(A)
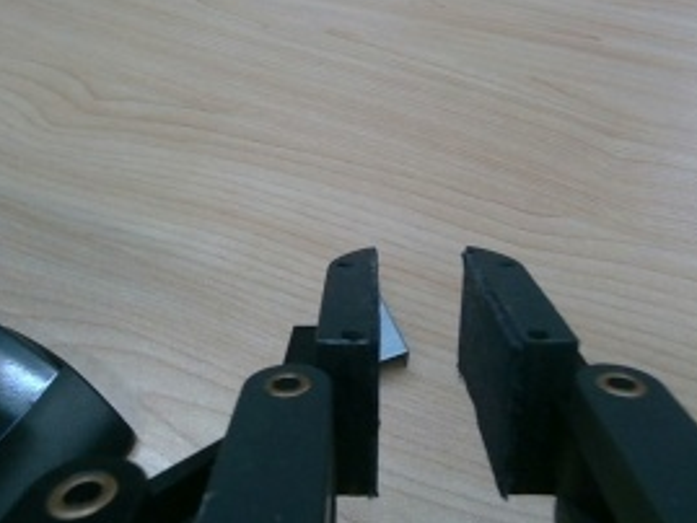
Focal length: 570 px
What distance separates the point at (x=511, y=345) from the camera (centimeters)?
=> 7.5 centimeters
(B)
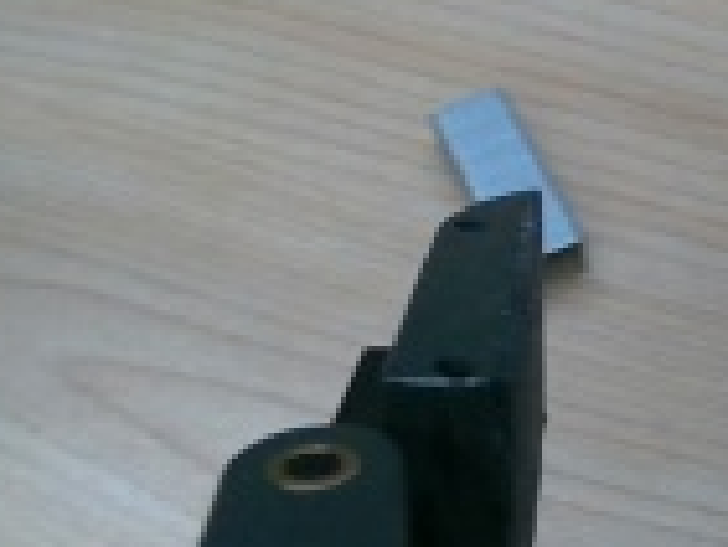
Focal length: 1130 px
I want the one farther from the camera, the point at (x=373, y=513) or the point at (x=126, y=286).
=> the point at (x=126, y=286)
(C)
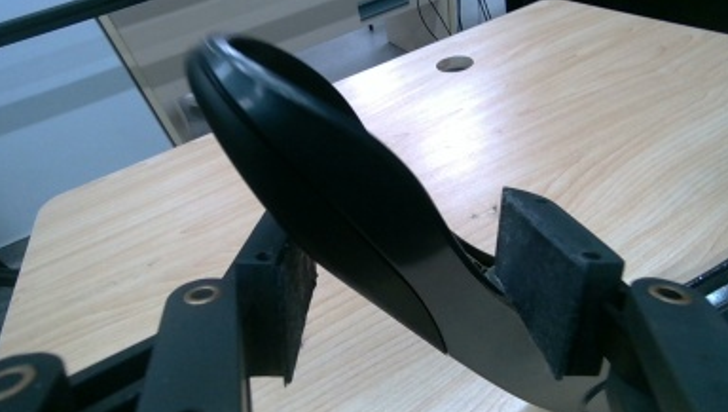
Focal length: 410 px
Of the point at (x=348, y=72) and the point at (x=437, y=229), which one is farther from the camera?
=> the point at (x=348, y=72)
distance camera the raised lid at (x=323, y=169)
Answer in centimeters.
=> 6.6 centimeters
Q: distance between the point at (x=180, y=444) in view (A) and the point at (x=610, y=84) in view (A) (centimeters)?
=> 25.7 centimeters
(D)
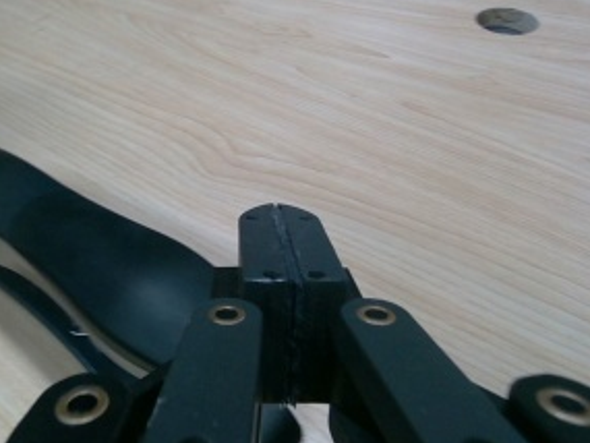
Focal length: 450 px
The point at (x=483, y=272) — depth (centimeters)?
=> 24.3 centimeters
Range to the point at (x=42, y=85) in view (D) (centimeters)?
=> 35.4 centimeters
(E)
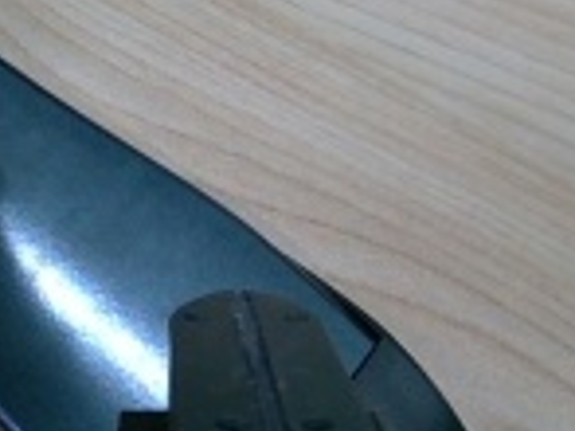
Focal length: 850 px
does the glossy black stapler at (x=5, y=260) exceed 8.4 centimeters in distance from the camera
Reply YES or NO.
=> YES
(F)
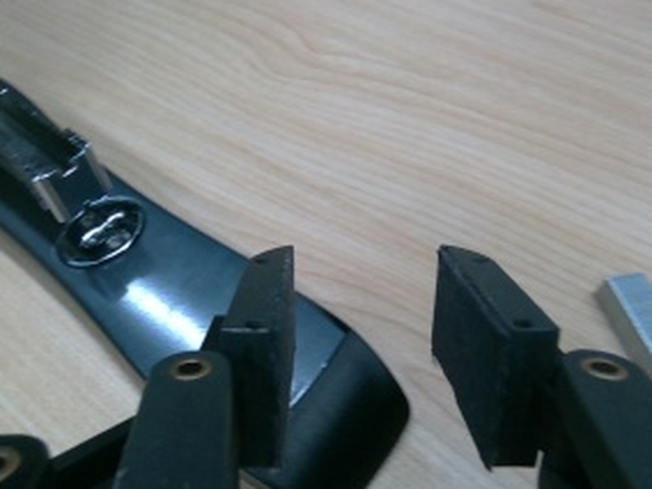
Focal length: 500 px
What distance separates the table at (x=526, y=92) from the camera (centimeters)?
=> 22.5 centimeters
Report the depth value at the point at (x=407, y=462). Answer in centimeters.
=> 13.2 centimeters
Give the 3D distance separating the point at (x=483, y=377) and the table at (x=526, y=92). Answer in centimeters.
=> 18.5 centimeters
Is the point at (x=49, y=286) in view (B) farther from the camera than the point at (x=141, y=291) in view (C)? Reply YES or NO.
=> NO
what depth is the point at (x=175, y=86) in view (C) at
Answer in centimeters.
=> 138.7 centimeters
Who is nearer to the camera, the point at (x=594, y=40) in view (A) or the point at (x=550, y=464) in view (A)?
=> the point at (x=550, y=464) in view (A)
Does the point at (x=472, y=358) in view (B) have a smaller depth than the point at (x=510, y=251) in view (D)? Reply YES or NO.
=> YES
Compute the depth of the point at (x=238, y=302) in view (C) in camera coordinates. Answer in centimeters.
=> 6.7 centimeters
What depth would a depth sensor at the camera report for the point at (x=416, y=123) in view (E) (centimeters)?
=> 15.9 centimeters
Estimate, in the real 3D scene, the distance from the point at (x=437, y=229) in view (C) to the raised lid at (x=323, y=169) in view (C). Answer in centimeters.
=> 2.5 centimeters
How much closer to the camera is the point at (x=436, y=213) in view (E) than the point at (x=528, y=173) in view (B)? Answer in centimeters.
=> 2.7 centimeters
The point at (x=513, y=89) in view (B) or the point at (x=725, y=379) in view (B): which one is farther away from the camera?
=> the point at (x=513, y=89) in view (B)
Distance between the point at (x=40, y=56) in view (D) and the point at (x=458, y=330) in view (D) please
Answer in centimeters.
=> 40.5 centimeters
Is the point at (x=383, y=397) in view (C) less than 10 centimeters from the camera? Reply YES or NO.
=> NO
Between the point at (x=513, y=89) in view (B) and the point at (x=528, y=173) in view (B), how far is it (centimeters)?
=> 2.8 centimeters
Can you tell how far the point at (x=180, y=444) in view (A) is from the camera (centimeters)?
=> 16.3 centimeters
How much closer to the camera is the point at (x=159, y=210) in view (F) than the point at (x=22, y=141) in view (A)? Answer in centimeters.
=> 9.0 centimeters
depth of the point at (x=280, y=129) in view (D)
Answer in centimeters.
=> 31.6 centimeters
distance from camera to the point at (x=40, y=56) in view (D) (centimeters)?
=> 38.5 centimeters
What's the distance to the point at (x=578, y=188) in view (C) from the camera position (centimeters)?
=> 33.9 centimeters
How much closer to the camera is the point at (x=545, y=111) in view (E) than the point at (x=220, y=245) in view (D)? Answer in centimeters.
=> 9.1 centimeters
